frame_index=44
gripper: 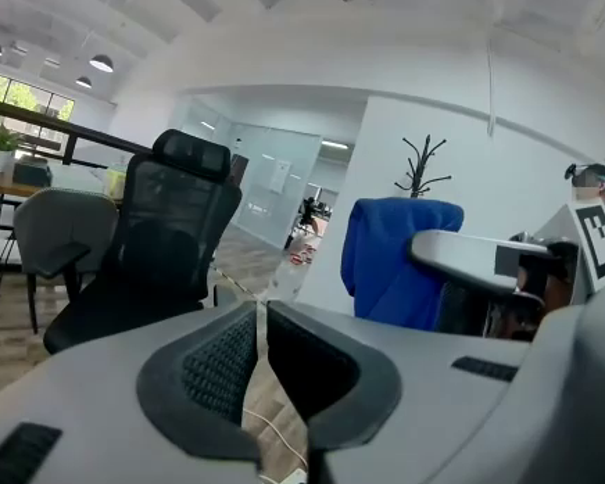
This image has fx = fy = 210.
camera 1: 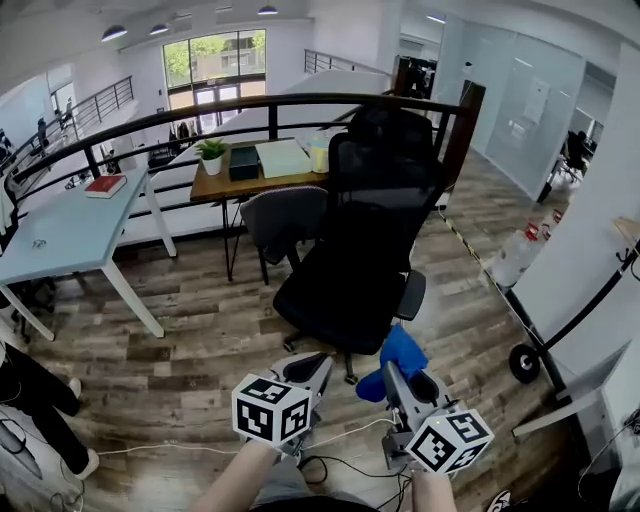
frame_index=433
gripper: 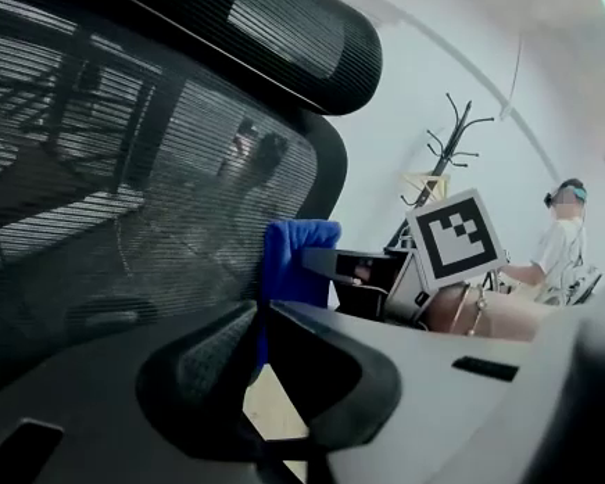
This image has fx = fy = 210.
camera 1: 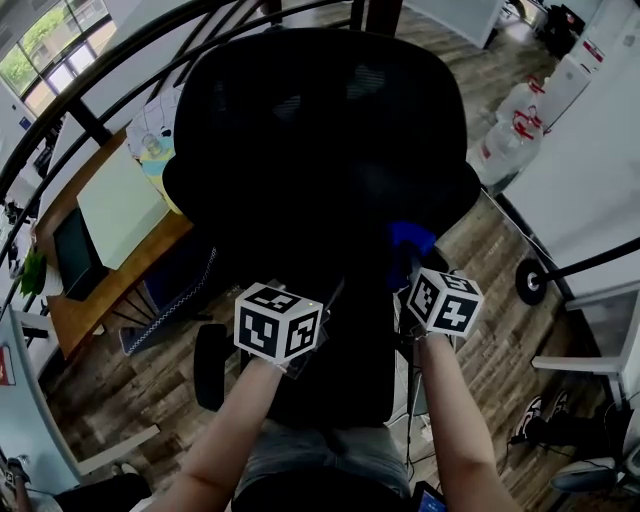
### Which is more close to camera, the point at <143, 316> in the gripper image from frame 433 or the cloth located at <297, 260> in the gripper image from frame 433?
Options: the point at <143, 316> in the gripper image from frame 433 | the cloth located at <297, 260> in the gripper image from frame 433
the point at <143, 316> in the gripper image from frame 433

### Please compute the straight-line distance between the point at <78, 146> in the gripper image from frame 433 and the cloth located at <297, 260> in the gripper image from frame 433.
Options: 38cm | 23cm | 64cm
23cm

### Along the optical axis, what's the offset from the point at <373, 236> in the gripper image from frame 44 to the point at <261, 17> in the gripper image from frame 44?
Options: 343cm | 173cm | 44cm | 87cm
173cm

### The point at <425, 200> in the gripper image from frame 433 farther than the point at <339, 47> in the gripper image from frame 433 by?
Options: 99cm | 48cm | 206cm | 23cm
99cm

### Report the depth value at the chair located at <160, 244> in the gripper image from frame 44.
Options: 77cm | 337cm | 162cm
77cm

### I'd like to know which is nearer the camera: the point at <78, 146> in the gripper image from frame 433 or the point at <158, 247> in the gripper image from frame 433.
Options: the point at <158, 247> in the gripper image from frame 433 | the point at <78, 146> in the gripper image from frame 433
the point at <78, 146> in the gripper image from frame 433

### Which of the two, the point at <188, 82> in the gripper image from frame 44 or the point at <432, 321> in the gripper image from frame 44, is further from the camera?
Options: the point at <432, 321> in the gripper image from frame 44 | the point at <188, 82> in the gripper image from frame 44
the point at <188, 82> in the gripper image from frame 44

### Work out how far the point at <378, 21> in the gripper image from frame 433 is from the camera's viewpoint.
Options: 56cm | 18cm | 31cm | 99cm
99cm

